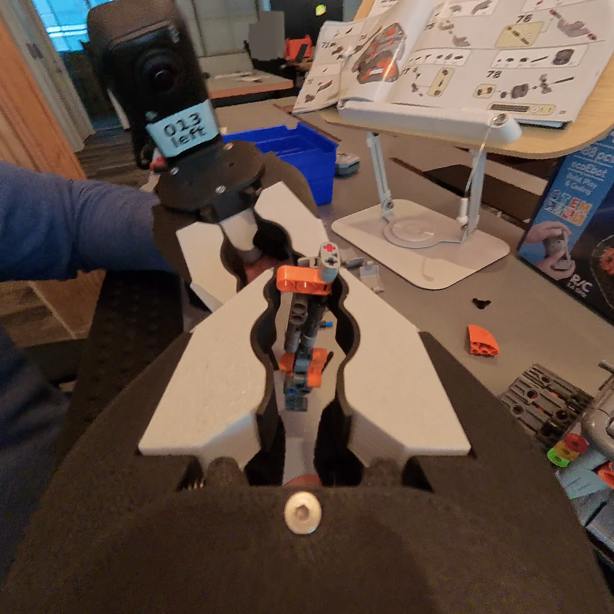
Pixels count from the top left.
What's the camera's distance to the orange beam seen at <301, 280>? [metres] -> Approximately 0.122 metres
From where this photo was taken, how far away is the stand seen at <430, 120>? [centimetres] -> Approximately 31.2 centimetres
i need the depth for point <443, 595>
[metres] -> Approximately 0.042 metres
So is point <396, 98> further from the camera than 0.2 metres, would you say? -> Yes
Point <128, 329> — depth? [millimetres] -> Approximately 338 millimetres
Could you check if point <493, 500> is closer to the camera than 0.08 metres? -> Yes
